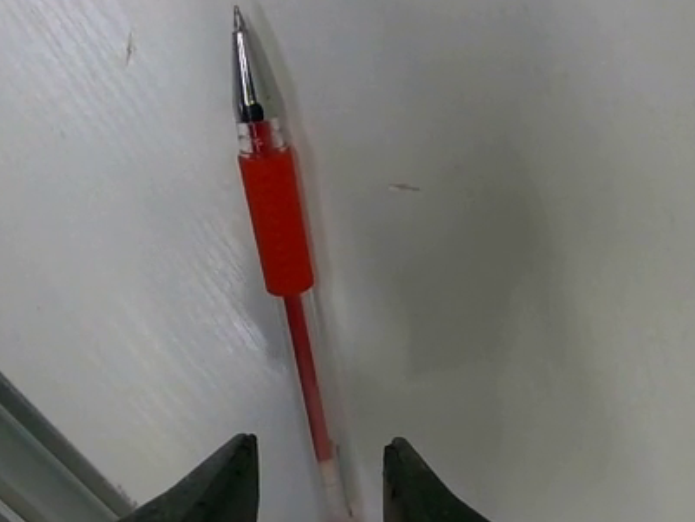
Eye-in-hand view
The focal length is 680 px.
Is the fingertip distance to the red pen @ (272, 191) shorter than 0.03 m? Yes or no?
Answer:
no
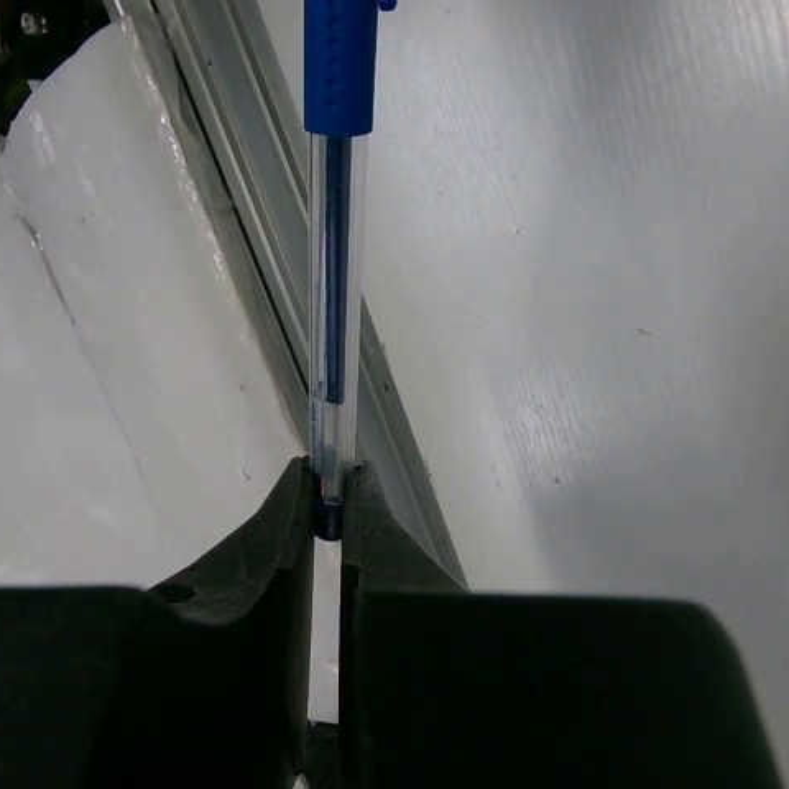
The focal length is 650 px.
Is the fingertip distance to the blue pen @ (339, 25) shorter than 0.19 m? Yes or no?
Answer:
yes
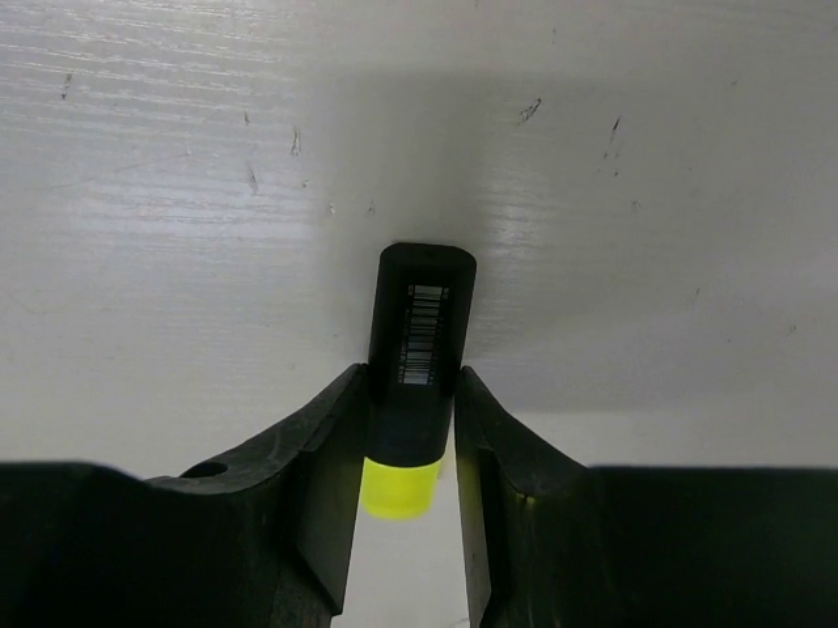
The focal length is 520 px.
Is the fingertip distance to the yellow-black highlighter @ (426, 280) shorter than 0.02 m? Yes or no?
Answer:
no
